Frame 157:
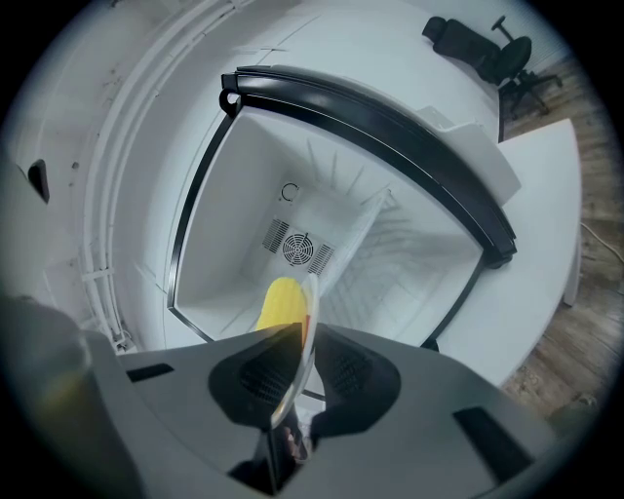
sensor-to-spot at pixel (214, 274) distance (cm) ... 31.5
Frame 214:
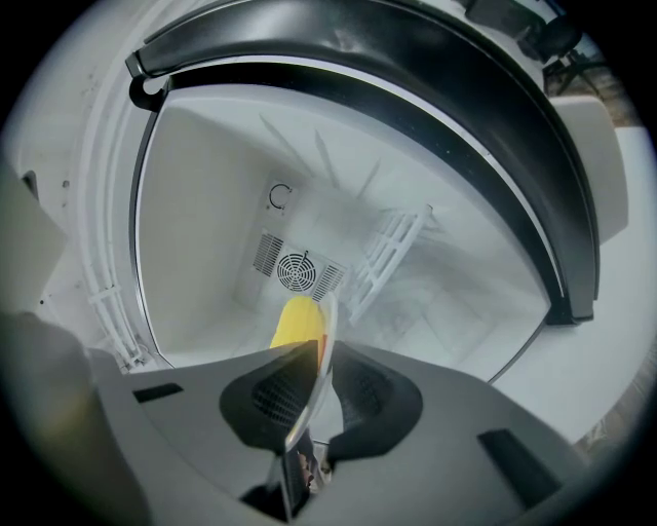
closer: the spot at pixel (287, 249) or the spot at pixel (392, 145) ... spot at pixel (392, 145)
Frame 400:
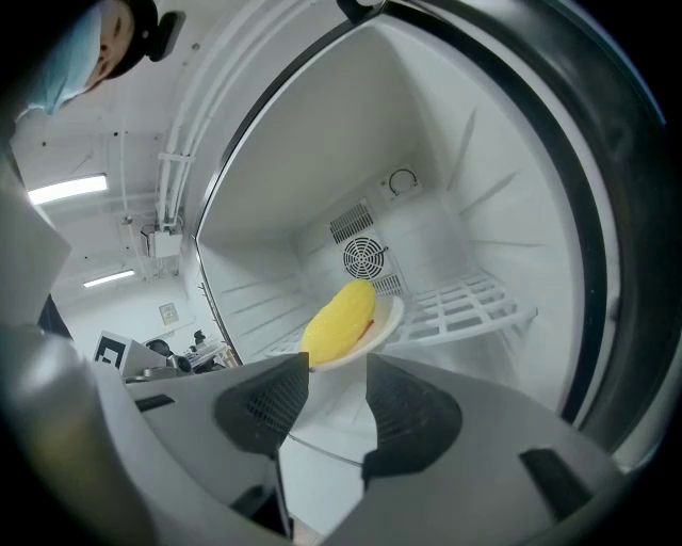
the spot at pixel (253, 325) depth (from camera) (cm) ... 26.8
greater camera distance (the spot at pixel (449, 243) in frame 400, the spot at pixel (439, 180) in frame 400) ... spot at pixel (449, 243) in frame 400
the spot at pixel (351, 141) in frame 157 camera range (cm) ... 14.4
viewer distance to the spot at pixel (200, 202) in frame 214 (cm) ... 16.3
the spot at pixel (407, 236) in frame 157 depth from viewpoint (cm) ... 32.5
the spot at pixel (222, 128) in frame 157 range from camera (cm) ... 15.8
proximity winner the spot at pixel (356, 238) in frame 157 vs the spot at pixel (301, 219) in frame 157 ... spot at pixel (356, 238) in frame 157
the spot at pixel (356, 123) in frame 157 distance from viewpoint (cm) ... 11.9
